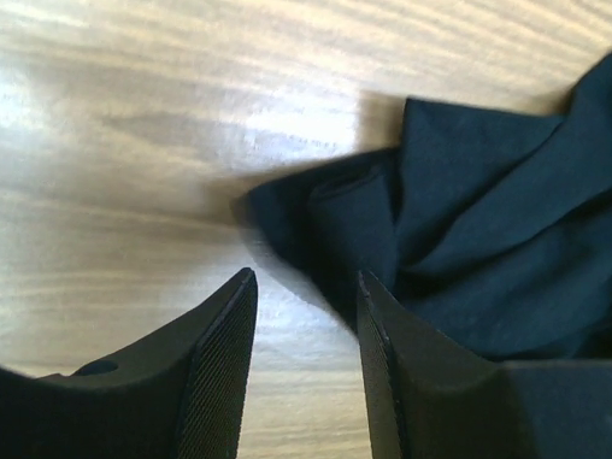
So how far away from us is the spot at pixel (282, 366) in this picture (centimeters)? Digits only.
19.5
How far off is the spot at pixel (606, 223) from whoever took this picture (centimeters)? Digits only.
21.8
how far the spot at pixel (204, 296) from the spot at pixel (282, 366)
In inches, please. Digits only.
1.8
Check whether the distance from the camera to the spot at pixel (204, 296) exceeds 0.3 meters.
No
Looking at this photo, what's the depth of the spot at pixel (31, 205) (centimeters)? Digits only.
14.7
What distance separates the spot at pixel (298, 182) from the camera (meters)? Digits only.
0.175
